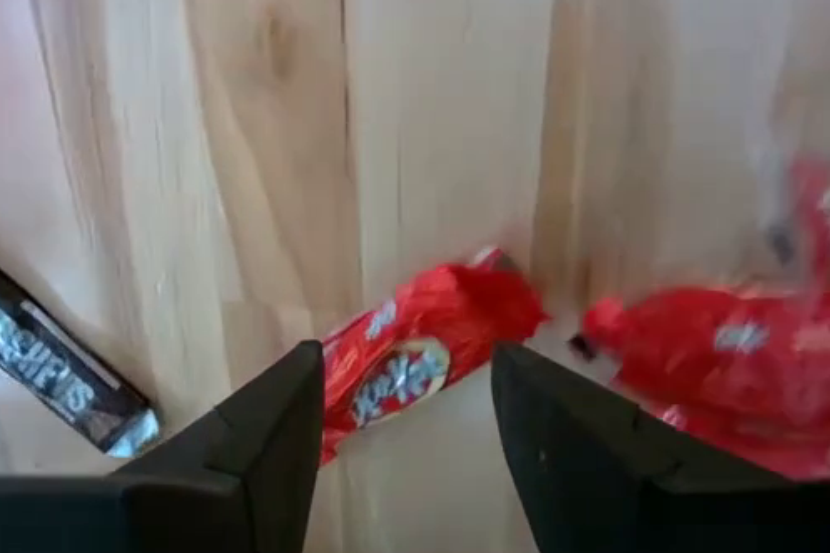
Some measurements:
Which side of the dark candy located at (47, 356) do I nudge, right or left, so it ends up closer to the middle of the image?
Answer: Left
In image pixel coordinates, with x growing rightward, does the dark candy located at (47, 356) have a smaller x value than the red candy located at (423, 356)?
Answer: Yes
